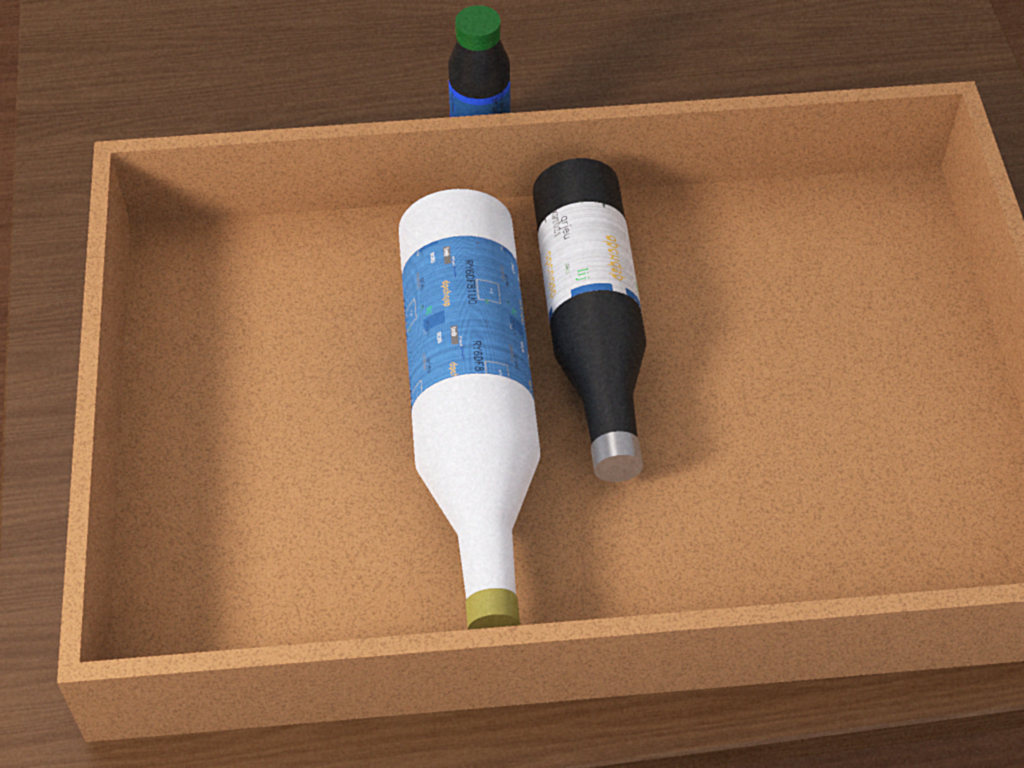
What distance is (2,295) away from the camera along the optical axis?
6.504 feet

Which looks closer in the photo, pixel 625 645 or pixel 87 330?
pixel 625 645

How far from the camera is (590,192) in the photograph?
3.759 feet

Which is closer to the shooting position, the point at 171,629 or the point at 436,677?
the point at 436,677

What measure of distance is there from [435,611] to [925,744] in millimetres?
792

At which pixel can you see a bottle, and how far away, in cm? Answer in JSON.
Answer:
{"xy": [470, 384], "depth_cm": 103.3}

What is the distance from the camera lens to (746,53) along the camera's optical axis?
51.68 inches

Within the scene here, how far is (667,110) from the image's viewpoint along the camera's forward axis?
117.3cm

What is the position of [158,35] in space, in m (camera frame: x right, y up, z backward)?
(-0.271, 0.268, -1.327)

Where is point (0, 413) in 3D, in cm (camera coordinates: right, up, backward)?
(-55.8, -3.2, -188.5)

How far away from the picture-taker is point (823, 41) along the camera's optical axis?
1.320 m

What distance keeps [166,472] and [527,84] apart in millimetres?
416

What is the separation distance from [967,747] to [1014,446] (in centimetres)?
64.4

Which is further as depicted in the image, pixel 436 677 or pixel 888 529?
pixel 888 529

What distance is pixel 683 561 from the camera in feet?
3.439

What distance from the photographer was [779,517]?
106.6cm

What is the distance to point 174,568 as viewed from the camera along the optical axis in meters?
1.047

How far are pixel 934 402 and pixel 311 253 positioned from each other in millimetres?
431
